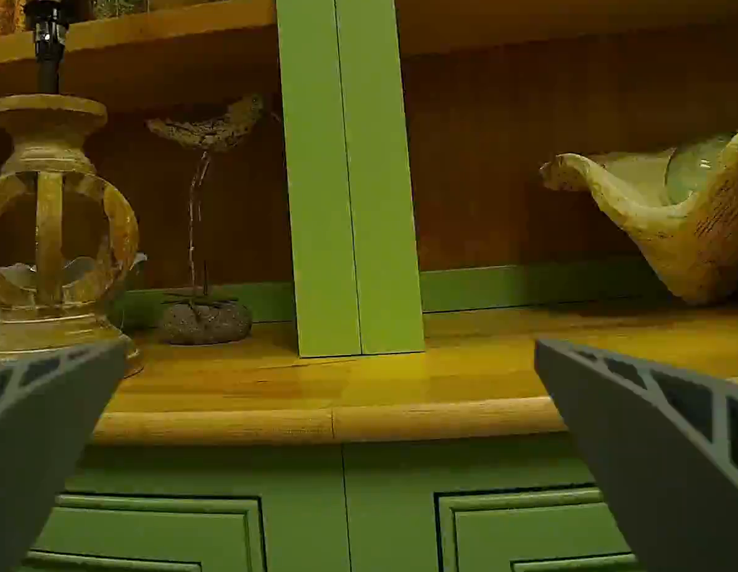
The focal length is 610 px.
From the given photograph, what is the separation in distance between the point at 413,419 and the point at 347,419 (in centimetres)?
3.6

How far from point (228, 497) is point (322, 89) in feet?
1.027

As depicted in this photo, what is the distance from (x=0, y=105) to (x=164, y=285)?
1.319ft

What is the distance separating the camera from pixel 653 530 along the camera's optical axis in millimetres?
87

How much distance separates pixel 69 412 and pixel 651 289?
2.475 feet

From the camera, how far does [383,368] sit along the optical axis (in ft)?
1.443

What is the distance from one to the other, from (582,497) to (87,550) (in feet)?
0.989

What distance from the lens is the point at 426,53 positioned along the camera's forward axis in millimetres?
728

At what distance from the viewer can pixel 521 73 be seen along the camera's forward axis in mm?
734

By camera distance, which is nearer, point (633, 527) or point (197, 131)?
point (633, 527)

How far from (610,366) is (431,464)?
269mm

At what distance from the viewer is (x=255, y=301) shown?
0.772m

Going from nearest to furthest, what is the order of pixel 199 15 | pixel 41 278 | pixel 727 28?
pixel 41 278 < pixel 199 15 < pixel 727 28

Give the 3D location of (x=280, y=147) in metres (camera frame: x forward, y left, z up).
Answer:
(0.760, 0.113, 0.175)

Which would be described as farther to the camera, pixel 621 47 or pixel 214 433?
pixel 621 47

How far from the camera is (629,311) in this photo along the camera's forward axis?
0.601m

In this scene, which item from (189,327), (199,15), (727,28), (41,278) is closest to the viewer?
(41,278)

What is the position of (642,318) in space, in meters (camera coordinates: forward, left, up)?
(0.555, -0.250, -0.033)

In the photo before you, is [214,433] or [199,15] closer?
[214,433]

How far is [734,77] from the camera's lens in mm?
711

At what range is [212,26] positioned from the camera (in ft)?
1.667

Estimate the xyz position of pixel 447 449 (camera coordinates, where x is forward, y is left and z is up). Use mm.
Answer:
(350, -44, -93)

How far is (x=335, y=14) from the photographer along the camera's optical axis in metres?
0.475
